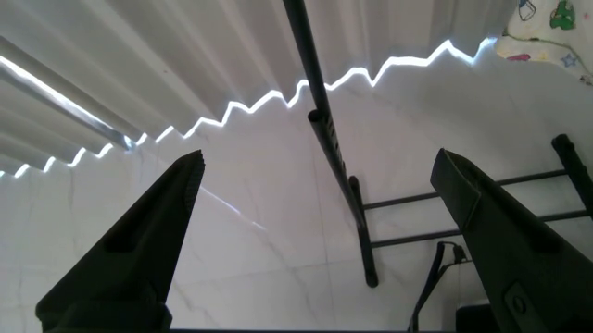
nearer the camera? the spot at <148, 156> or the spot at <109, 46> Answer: the spot at <109, 46>
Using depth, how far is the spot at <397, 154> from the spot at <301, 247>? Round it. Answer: roughly 51 cm
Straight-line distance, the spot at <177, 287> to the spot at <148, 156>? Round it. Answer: roughly 65 cm
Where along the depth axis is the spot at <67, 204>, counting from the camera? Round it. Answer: roughly 148 cm
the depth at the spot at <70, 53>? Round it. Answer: roughly 103 cm
